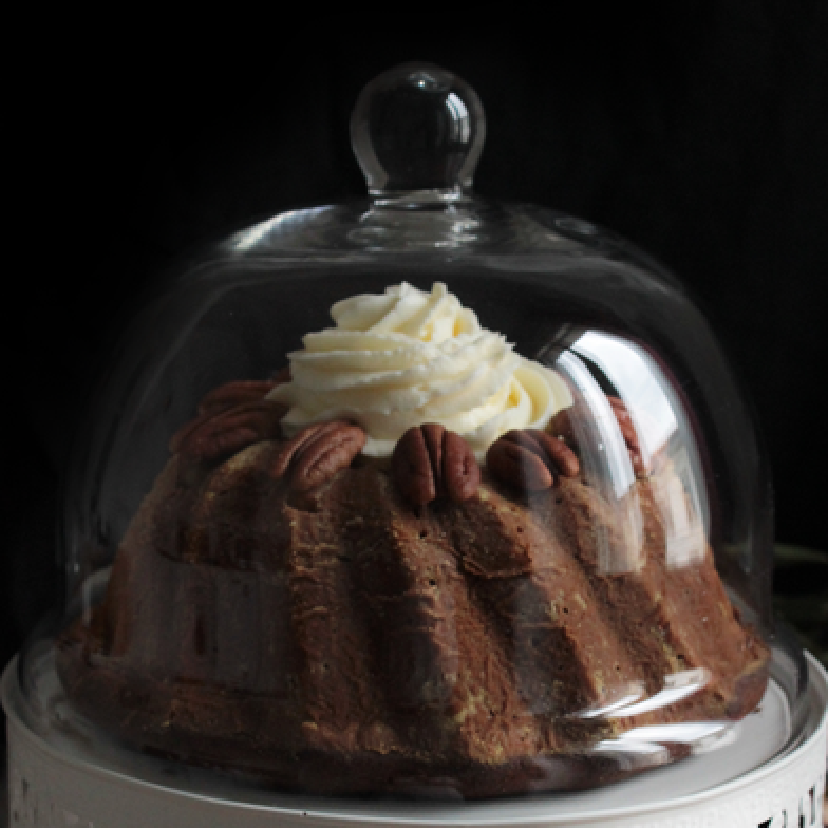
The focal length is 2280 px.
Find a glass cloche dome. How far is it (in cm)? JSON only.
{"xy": [419, 501], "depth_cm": 58.9}
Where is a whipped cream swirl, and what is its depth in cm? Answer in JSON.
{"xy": [417, 372], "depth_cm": 61.1}
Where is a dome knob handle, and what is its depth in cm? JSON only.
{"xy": [417, 136], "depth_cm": 66.1}
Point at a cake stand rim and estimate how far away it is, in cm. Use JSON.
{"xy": [450, 812], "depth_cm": 57.9}
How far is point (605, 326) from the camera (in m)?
0.65
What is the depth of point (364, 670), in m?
0.58
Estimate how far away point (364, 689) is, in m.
0.58
